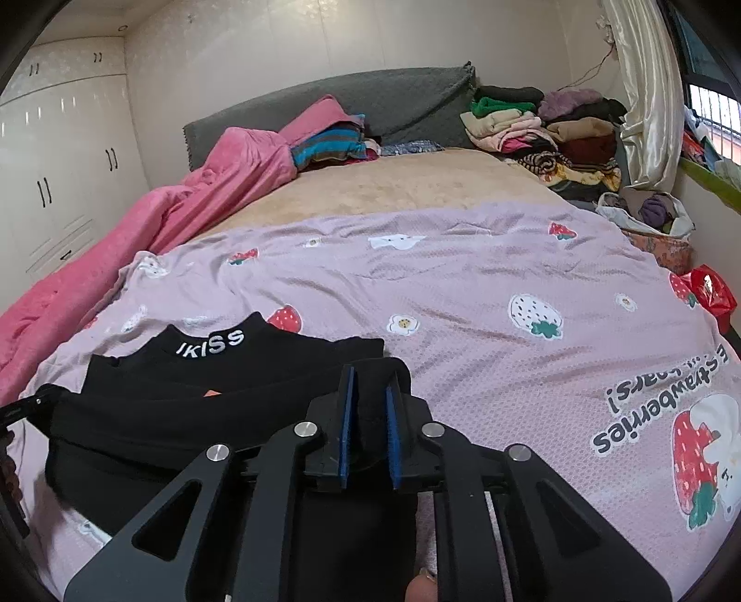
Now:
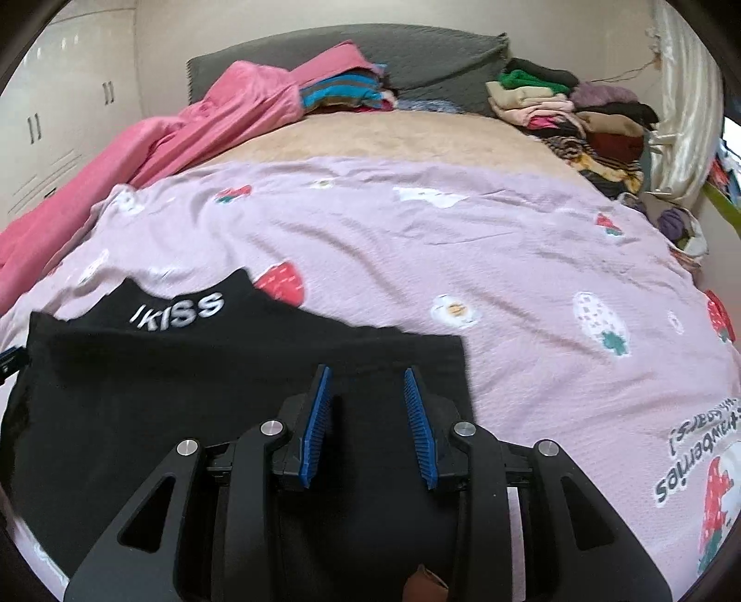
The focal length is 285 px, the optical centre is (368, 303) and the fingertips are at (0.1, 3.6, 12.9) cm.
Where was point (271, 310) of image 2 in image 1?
[278, 337]
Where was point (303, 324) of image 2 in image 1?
[302, 345]
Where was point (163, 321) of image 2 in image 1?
[202, 350]
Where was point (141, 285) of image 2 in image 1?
[180, 329]
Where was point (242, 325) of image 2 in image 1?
[259, 349]
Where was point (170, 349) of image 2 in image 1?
[205, 373]
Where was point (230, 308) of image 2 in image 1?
[249, 338]
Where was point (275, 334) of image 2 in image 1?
[281, 350]
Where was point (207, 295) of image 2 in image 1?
[232, 331]
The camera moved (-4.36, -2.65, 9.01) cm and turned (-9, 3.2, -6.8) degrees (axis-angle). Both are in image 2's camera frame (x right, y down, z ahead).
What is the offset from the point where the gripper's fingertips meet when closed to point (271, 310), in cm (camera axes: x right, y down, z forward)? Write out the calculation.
Match in image 1: (278, 337)
Lens distortion: small
Corrected for the turn = (278, 337) rotated by (9, -3.2, 6.8) degrees = (260, 280)
Shift in y = 280 - 310 = -30 px
Pixels from centre = 280 - 303 = -23 px
Depth = (focal length * move down - pixels from centre * move ahead) / shift = (285 * (-2.65) - (-23) * 9.01) / (-30) = (-755.25 - (-207.23)) / (-30) = -548.02 / (-30) = 18.3 cm
Right of the camera ~ -6.5 cm
Down from the camera ~ 0.5 cm
Offset = (right, down, depth) - fingertips = (-6.5, 0.5, 18.3) - (0.1, 3.6, 12.9) = (-6.6, -3.1, 5.4) cm
Between the fingers? no
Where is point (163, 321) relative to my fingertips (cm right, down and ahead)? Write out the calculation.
Match in image 1: (202, 350)
Lens distortion: too large to triangulate
Depth ~ 18.0 cm
Right of the camera ~ -16.0 cm
Down from the camera ~ 1.3 cm
Offset = (right, down, depth) - fingertips = (-16.0, 1.3, 18.0) - (0.1, 3.6, 12.9) = (-16.1, -2.3, 5.1) cm
Between the fingers? no
